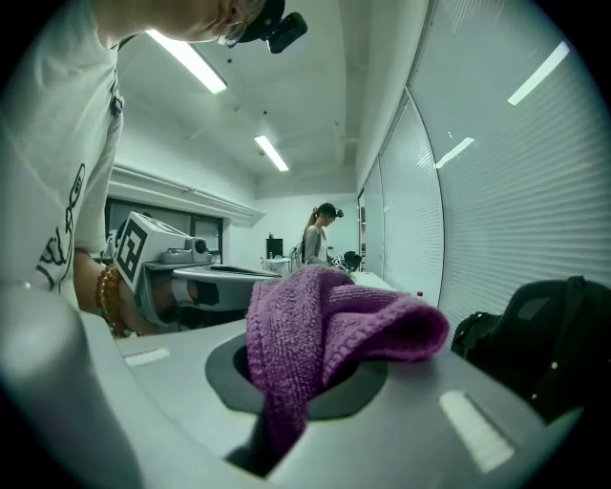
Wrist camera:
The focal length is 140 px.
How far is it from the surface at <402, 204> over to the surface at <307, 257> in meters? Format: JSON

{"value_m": 1.08}

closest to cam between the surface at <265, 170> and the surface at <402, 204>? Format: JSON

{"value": "surface at <402, 204>"}

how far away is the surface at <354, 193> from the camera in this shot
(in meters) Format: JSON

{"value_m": 3.84}

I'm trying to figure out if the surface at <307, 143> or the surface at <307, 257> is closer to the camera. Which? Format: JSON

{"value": "surface at <307, 257>"}

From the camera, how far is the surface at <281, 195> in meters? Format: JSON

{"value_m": 4.32}

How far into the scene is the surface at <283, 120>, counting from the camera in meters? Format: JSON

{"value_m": 2.30}

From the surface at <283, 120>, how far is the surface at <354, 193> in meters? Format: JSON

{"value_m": 2.59}

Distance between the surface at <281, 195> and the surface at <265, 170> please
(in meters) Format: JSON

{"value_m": 0.91}

